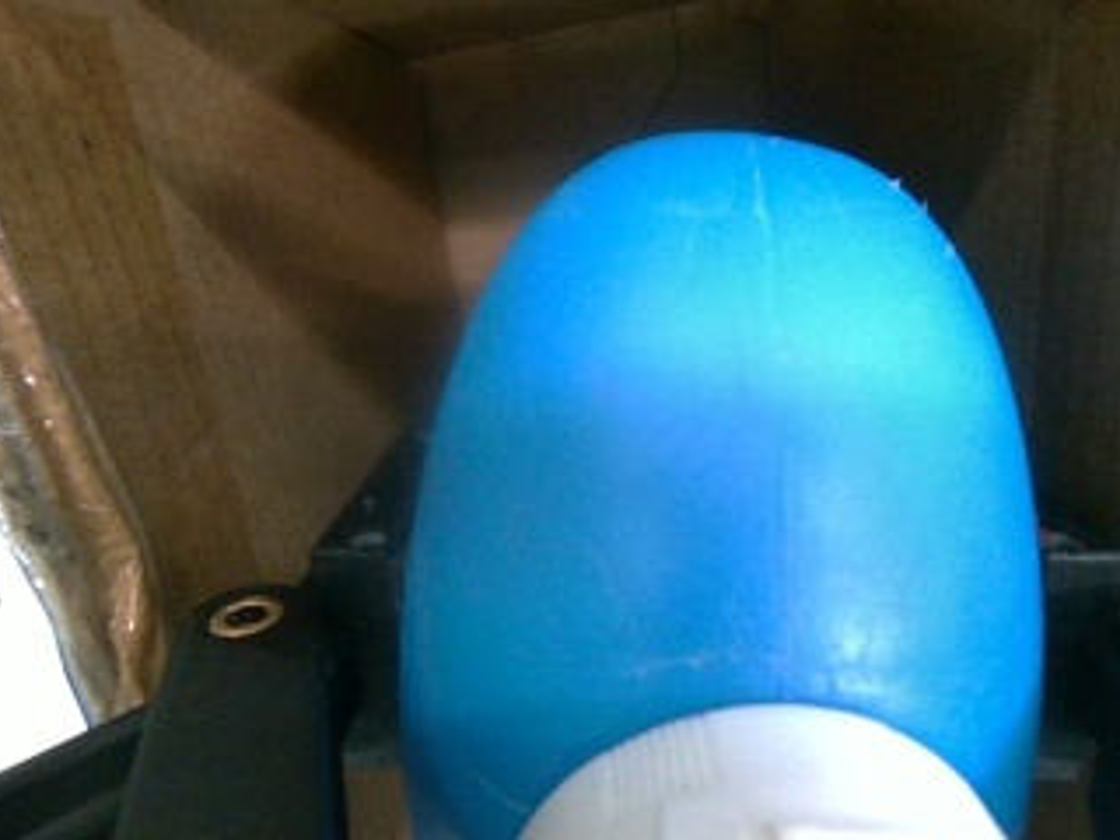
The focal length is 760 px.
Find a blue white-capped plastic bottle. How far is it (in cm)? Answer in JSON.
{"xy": [722, 631], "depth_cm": 6.1}
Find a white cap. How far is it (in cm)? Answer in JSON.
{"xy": [747, 771], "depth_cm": 5.3}
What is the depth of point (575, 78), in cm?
20.6
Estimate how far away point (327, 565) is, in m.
0.076
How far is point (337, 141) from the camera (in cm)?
15.8
